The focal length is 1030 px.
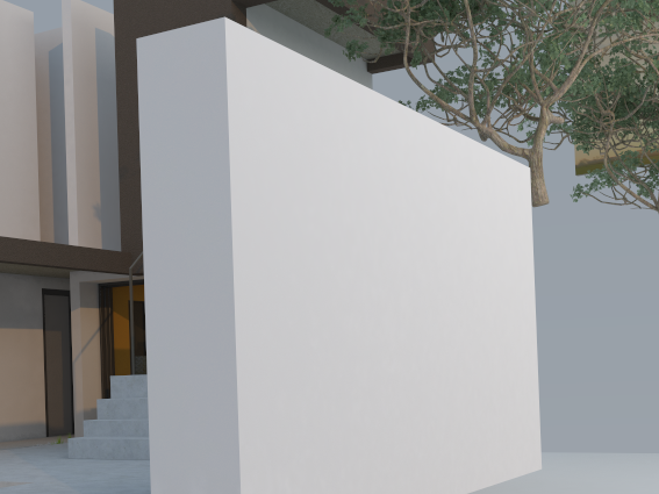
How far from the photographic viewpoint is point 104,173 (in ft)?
46.0

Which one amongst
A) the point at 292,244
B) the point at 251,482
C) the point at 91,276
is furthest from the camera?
the point at 91,276

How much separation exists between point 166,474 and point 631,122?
1346 centimetres

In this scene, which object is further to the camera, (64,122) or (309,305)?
(64,122)

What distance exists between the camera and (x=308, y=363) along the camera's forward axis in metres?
4.88

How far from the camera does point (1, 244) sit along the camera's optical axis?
10.7 metres

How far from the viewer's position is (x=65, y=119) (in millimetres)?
13686

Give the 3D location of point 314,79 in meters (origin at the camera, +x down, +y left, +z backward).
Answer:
(-0.82, 0.08, -5.18)

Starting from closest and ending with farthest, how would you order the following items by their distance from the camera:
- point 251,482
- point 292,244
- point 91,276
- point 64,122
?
1. point 251,482
2. point 292,244
3. point 91,276
4. point 64,122

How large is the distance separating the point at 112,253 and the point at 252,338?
8113 mm

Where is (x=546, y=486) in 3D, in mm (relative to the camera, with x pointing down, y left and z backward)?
(2840, -2585, -12027)

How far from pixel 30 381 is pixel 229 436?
32.4 feet

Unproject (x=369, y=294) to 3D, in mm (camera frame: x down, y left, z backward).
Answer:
(257, -212, -5513)

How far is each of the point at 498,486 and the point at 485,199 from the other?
5971 millimetres

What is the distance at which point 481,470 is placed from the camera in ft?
22.2

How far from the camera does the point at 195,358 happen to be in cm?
445

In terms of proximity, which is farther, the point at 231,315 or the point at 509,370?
the point at 509,370

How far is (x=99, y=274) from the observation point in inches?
520

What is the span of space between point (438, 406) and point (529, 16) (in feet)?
16.3

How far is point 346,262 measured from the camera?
210 inches

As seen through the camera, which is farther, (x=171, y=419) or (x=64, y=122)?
(x=64, y=122)

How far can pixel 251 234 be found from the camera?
4546mm

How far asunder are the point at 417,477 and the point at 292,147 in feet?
7.05
